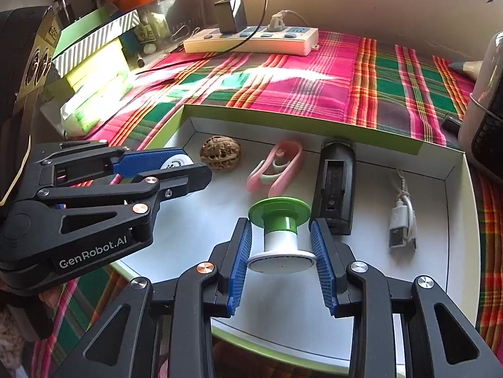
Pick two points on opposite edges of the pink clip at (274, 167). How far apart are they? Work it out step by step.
Real size ≈ 2.4 cm
Endpoints: (264, 160), (292, 180)
Size in the image = √((292 − 264)² + (180 − 160)²) = 34 px
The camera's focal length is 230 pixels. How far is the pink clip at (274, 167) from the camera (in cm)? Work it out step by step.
Distance from the camera = focal length × real size / size in the image = 230 × 2.4 / 34 = 16.2 cm
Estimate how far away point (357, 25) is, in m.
0.395
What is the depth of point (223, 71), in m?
0.302
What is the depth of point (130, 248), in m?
0.075
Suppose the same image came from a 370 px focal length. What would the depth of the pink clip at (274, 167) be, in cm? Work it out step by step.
Distance from the camera = focal length × real size / size in the image = 370 × 2.4 / 34 = 26.1 cm
